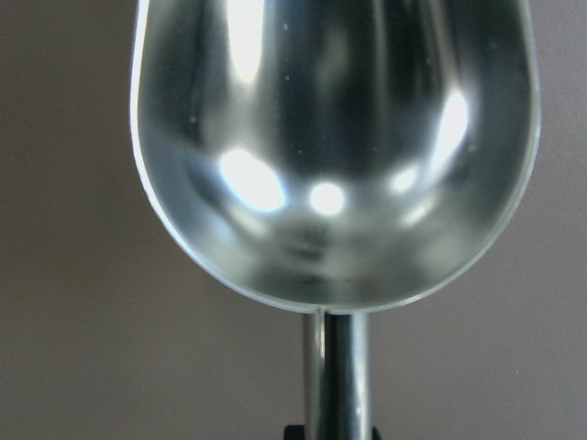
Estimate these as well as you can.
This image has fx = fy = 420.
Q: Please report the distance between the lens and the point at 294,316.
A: 214 millimetres
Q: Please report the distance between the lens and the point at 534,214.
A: 205 millimetres
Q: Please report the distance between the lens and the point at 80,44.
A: 179 millimetres
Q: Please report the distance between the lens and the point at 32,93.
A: 183 millimetres
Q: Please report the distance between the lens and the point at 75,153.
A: 190 millimetres
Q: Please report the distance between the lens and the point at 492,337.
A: 221 millimetres
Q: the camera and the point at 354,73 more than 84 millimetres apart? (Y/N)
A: Y
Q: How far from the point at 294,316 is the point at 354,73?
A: 128 millimetres
